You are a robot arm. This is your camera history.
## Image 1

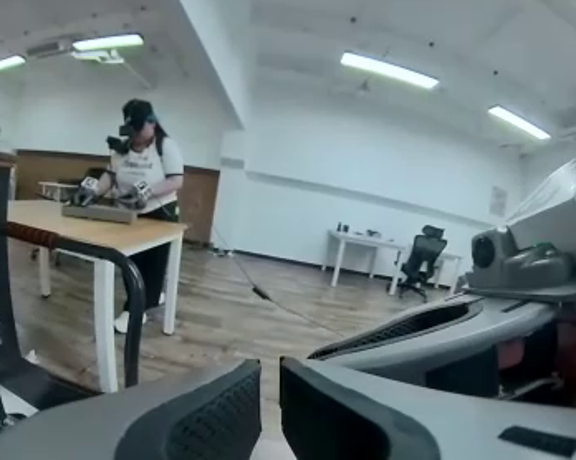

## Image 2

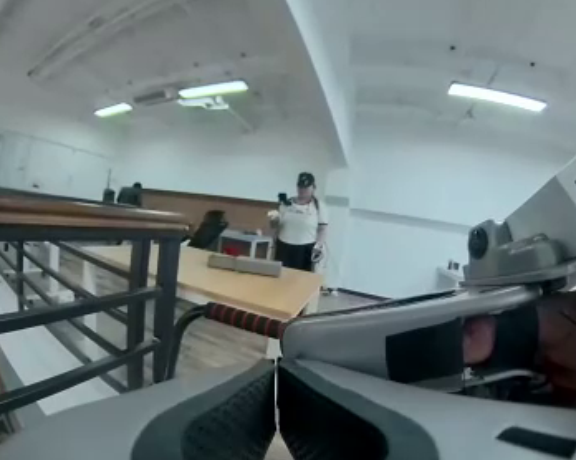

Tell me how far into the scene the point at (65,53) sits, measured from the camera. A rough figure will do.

2.8 metres

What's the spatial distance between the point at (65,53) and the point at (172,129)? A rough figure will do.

2.8 metres

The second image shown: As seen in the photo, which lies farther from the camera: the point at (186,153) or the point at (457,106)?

the point at (186,153)

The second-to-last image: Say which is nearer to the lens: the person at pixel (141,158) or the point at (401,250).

the person at pixel (141,158)

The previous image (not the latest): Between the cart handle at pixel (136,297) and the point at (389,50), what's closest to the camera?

the cart handle at pixel (136,297)

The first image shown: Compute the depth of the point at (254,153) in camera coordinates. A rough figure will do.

4.2 metres

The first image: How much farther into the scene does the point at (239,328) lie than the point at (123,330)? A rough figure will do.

0.5 metres

